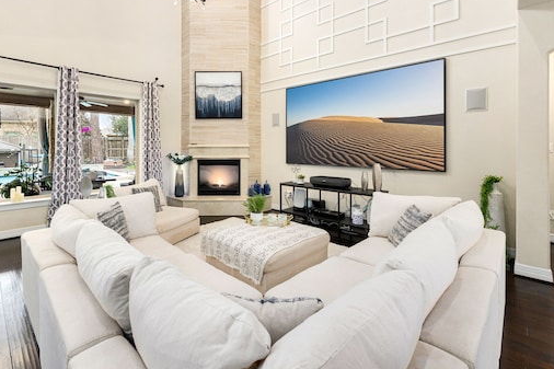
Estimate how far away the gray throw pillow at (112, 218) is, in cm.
255.3
